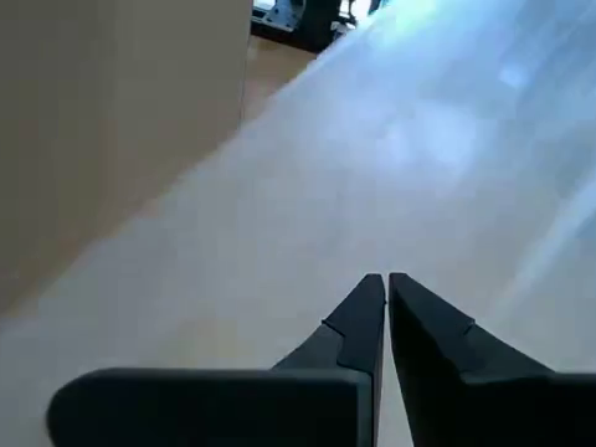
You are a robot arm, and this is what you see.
Prompt: What is the distance between the camera and pixel x=402, y=282? In inches, please. No need to be exact. Reply in plain English.
Response: Depth: 4 inches.

Prompt: Say the depth of pixel x=460, y=333. In inches, please. No need to be exact. Reply in plain English.
Response: About 3 inches from the camera.

Prompt: Let me know the depth of pixel x=410, y=301. In inches, please. No need to be exact. Reply in plain English.
Response: Roughly 3 inches from the viewpoint.

Prompt: Depth ordering question: pixel x=343, y=361 in front of pixel x=116, y=419 relative to the camera? True or false?
Response: False

Prompt: Estimate the distance that separates pixel x=368, y=366 and pixel x=410, y=301. In inches, please. No need to be exact. Reply in plain English.
Response: My estimate is 1 inch.

Prompt: Check whether pixel x=568, y=381 lies at a greater depth than pixel x=368, y=366. True or false?
Response: False

